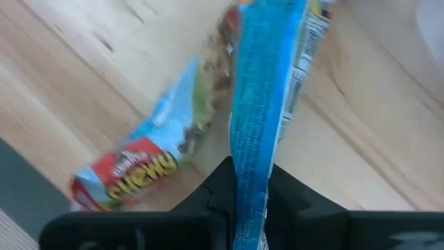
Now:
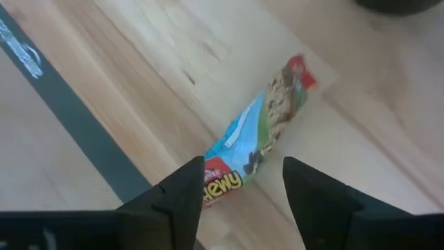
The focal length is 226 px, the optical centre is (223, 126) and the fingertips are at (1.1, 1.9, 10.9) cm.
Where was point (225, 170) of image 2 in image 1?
[154, 152]
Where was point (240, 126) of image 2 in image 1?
[172, 99]
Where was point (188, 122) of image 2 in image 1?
[104, 98]
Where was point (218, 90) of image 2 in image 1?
[143, 58]
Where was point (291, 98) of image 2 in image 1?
[229, 59]
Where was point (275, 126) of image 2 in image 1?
[213, 94]
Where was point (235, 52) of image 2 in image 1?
[163, 12]
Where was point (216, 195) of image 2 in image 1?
[144, 185]
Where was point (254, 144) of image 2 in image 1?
[190, 118]
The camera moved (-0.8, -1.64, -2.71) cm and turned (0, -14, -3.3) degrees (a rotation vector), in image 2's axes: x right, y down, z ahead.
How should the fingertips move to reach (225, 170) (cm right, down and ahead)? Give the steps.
Match in image 1: (154, 152)
Lens distortion: small
With the camera's turn undone = (154, 152) rotated by (0, 14, 3.3) degrees = (210, 149)
Shift in y = 149 - 170 = -21 px
Pixels from centre = 149 - 126 = 23 px
Depth = (focal length · move down - pixels from centre · move ahead) / shift = (226 · (-1.64) - 23 · (-2.71)) / (-21) = (-370.64 - (-62.33)) / (-21) = -308.31 / (-21) = 14.7 cm
Right of the camera = (x - centre x) · depth / focal length = (225 - 223) · 14.7 / 226 = 0.1 cm
Down from the camera = (y - centre y) · depth / focal length = (170 - 126) · 14.7 / 226 = 2.9 cm
From the fingertips = (right, down, depth) - fingertips = (0.1, 2.9, 14.7) - (1.1, 1.9, 10.9) = (-1.0, 1.0, 3.8) cm
Between the fingers? no
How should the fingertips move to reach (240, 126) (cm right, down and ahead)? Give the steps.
Match in image 1: (172, 99)
Lens distortion: small
With the camera's turn undone = (172, 99) rotated by (0, 14, 3.3) degrees = (230, 98)
Shift in y = 98 - 126 = -28 px
Pixels from centre = 98 - 126 = -28 px
Depth = (focal length · move down - pixels from centre · move ahead) / shift = (226 · (-1.64) - (-28) · (-2.71)) / (-28) = (-370.64 - 75.88) / (-28) = -446.52 / (-28) = 15.9 cm
Right of the camera = (x - centre x) · depth / focal length = (240 - 223) · 15.9 / 226 = 1.2 cm
Down from the camera = (y - centre y) · depth / focal length = (126 - 126) · 15.9 / 226 = 0.0 cm
From the fingertips = (right, down, depth) - fingertips = (1.2, 0.0, 15.9) - (1.1, 1.9, 10.9) = (0.1, -1.9, 5.0) cm
Between the fingers? no
